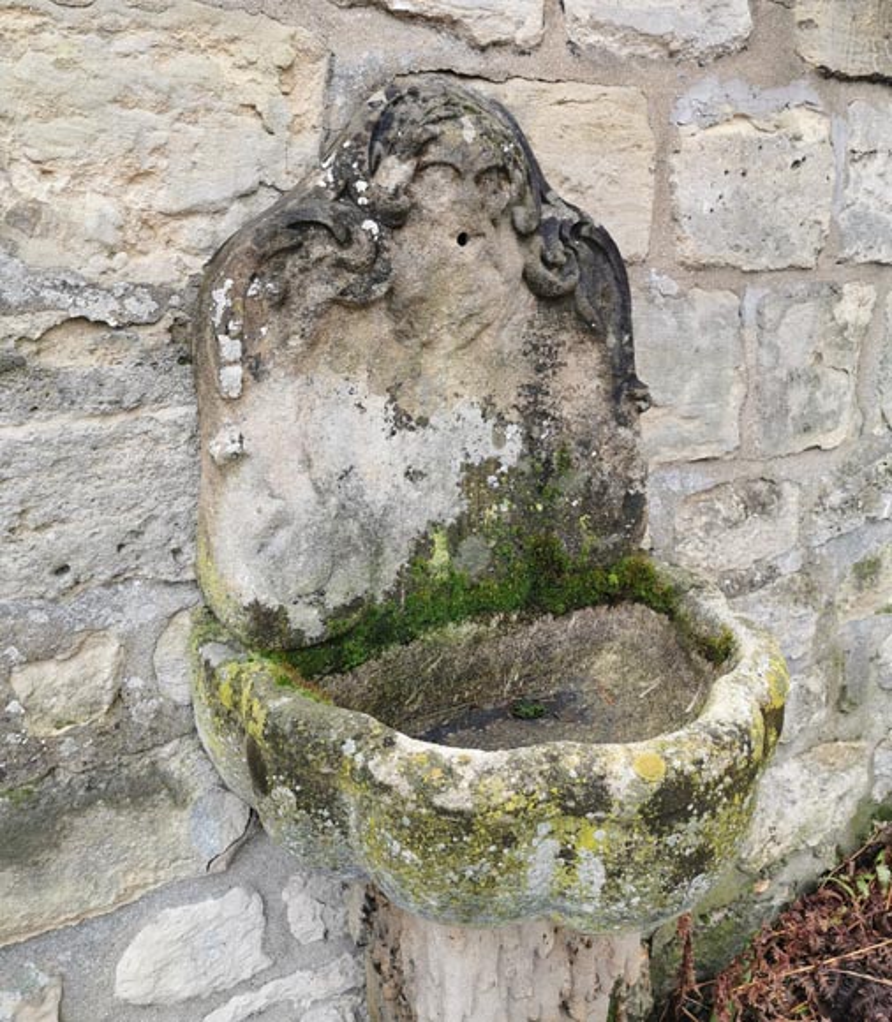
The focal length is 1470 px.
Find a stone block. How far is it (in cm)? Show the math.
Position in the image: (751, 178)
Edges: (739, 87), (764, 268)
Apparent span = √((764 - 739)² + (268 - 87)²) = 183 px
Real span ≈ 22.1 cm
Depth = focal length · real span / apparent span = 1470 · 22.1 / 183 = 177.5 cm
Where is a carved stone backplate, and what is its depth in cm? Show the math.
Position in the image: (413, 374)
Edges: (302, 644), (513, 120)
Apparent span = √((513 - 302)² + (644 - 120)²) = 565 px
Real span ≈ 57.8 cm
Depth = focal length · real span / apparent span = 1470 · 57.8 / 565 = 150.4 cm
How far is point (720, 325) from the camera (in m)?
1.815
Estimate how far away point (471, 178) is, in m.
1.468
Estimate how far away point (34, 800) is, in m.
1.465
